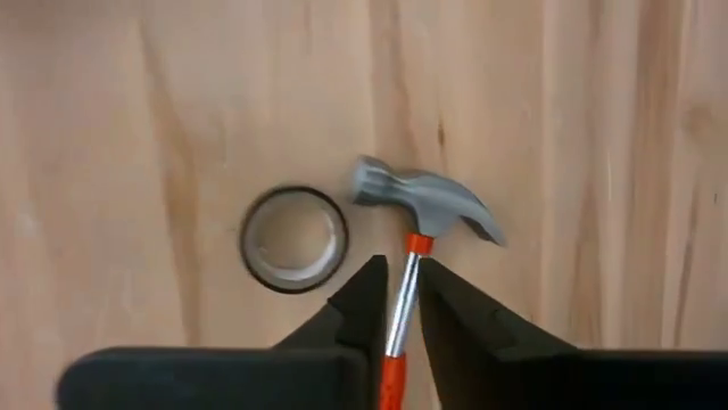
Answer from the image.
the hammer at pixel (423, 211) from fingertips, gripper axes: right by 1.3 centimetres, up by 0.4 centimetres, forward by 4.3 centimetres
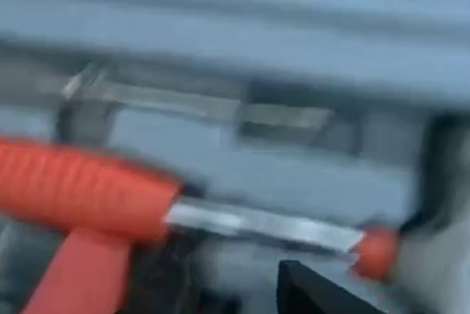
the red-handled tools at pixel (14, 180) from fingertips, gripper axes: left by 6.0 centimetres, up by 1.8 centimetres, forward by 2.4 centimetres
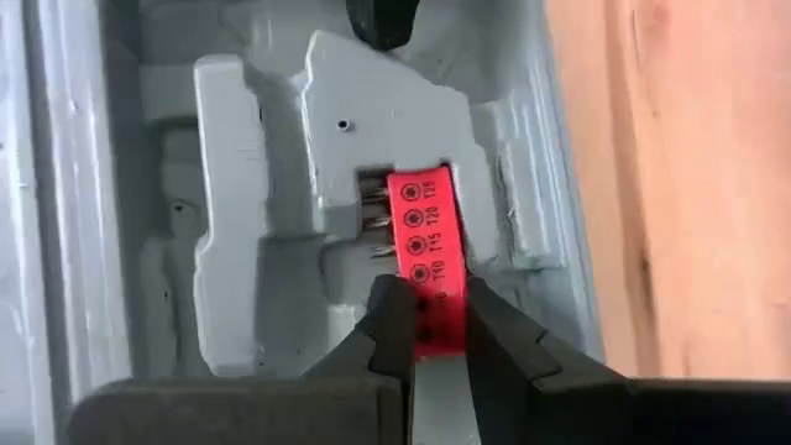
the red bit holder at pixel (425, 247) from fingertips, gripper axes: left by 0.3 centimetres, up by 1.6 centimetres, back by 0.3 centimetres
